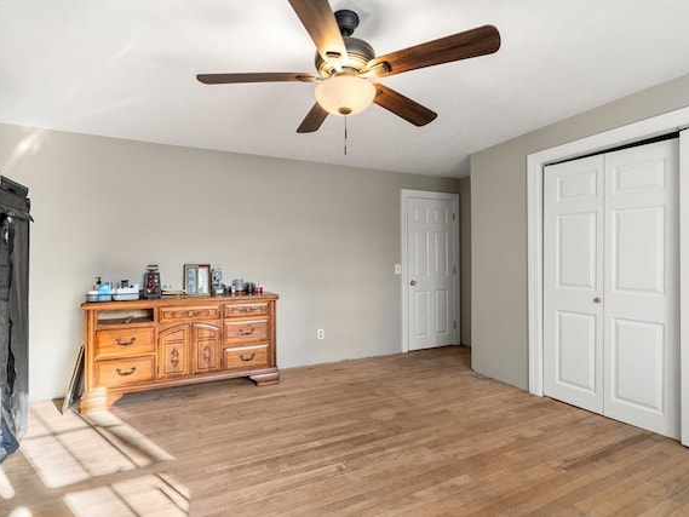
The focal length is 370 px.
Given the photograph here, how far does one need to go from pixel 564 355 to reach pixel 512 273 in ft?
2.73

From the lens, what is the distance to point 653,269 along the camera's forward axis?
2569mm

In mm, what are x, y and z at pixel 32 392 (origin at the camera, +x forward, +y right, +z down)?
(3149, -2676, 1151)

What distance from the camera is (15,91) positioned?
246 cm

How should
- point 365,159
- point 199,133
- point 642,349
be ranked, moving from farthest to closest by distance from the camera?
1. point 365,159
2. point 199,133
3. point 642,349

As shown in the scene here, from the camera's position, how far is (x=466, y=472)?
2.10 metres

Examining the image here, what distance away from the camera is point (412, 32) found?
1.85 m

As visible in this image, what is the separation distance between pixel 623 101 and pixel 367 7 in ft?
6.97

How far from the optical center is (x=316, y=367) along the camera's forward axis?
4.14 metres

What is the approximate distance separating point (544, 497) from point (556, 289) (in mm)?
1815

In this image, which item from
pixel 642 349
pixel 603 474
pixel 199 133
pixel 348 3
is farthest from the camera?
pixel 199 133

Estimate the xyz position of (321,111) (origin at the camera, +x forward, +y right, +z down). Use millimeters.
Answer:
(1990, -125, -791)

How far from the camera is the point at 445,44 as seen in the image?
142cm

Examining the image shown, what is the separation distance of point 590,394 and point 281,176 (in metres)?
3.53

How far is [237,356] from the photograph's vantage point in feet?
11.3

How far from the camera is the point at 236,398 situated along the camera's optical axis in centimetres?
319

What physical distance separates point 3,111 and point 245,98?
1918mm

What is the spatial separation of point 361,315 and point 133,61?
11.0 ft

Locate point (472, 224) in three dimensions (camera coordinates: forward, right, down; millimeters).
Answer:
(3970, 1380, -365)

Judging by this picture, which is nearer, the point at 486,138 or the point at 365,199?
the point at 486,138

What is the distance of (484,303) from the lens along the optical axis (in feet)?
12.6

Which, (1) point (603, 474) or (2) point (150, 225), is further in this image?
(2) point (150, 225)

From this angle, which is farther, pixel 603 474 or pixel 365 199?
pixel 365 199
